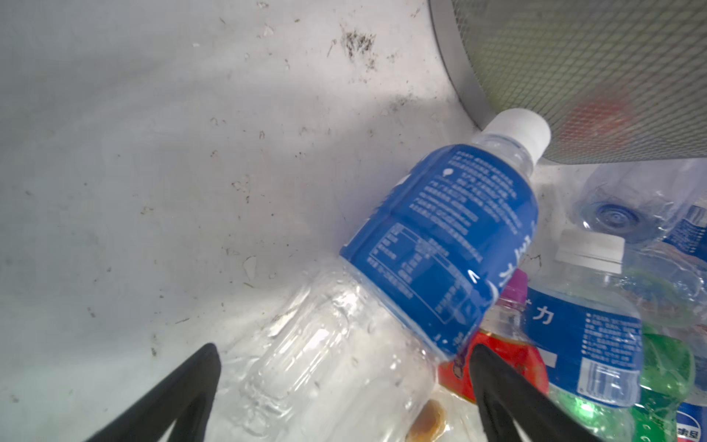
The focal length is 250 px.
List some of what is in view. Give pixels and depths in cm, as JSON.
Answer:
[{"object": "blue-labelled bottle", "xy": [440, 245], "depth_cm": 8.7}]

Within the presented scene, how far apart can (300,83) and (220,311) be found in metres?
0.112

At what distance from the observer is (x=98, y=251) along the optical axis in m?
0.103

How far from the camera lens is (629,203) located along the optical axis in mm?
160

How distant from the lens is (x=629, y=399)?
13.0 cm

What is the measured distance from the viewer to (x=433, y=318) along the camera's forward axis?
85mm

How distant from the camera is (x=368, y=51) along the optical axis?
0.136 metres

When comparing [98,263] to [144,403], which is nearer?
[144,403]

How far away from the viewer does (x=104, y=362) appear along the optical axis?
10.6 centimetres

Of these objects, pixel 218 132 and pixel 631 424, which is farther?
pixel 631 424

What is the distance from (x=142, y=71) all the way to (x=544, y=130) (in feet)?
0.600

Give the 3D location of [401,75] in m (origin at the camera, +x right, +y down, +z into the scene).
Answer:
(0.032, -0.077, 0.143)

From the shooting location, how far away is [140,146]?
10.5 centimetres

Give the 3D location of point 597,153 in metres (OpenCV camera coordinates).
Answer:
(0.143, -0.034, 0.141)

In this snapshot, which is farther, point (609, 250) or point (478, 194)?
point (609, 250)

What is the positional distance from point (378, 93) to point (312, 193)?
2.54 inches

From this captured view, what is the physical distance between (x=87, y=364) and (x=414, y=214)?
0.148 meters

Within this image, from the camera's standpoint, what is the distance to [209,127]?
0.371 feet
